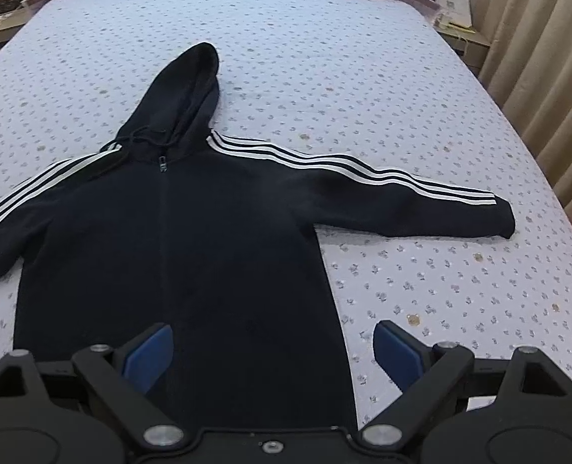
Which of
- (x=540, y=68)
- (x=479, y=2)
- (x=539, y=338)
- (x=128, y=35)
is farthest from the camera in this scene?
(x=479, y=2)

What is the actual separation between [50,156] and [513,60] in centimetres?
190.6

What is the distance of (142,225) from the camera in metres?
0.594

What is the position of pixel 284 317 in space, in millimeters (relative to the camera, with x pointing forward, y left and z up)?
(533, 2, -125)

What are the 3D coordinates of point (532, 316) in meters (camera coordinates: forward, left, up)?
(0.582, -0.469, -0.159)

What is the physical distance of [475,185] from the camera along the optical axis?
0.770 metres

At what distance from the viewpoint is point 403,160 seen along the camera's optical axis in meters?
0.777

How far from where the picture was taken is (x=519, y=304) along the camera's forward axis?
0.595 m

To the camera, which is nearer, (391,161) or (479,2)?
(391,161)

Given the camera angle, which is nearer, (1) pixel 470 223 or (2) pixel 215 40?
(1) pixel 470 223

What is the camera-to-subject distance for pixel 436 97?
0.974m

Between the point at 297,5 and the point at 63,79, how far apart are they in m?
0.920

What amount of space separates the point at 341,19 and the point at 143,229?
1.128 meters

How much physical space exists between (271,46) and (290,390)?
0.948 meters

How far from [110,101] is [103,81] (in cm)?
11.5

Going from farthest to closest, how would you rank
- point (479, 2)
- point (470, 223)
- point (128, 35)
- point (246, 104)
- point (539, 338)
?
1. point (479, 2)
2. point (128, 35)
3. point (246, 104)
4. point (470, 223)
5. point (539, 338)

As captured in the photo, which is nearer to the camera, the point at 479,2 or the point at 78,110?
the point at 78,110

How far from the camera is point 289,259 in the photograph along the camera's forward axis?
0.591m

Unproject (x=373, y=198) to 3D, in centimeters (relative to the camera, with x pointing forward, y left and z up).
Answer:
(68.9, -16.5, 6.3)

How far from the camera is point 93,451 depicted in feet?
0.156

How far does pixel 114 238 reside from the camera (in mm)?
570

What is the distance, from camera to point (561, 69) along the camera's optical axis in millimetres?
1125

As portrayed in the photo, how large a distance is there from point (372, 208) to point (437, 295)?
19.9cm
